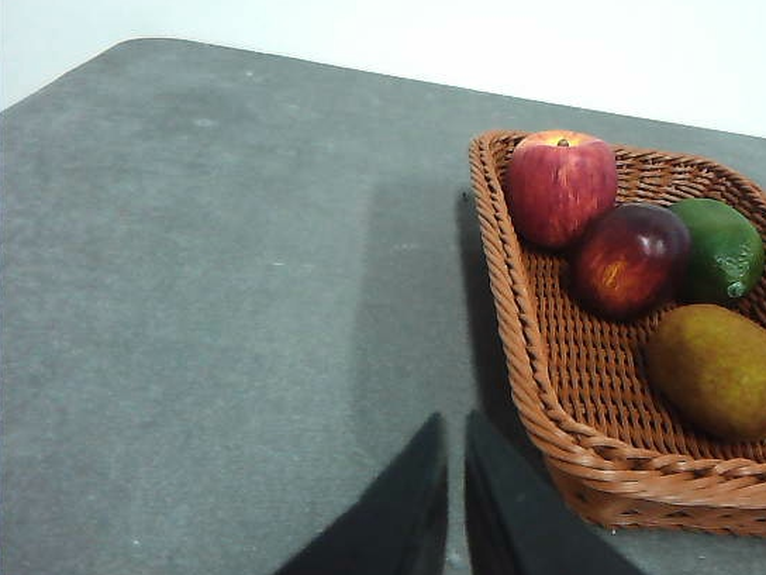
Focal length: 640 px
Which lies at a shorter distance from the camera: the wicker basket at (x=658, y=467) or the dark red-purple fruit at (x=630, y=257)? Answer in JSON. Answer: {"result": "wicker basket"}
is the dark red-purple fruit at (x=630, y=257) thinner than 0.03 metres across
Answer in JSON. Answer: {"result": false}
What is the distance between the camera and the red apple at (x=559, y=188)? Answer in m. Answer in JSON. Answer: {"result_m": 0.367}
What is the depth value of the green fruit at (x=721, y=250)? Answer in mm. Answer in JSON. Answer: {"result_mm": 353}
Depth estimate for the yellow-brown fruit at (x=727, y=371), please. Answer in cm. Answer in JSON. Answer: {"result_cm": 26.7}
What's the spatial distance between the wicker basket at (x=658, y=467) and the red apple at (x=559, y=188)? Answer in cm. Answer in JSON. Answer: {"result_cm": 20.0}
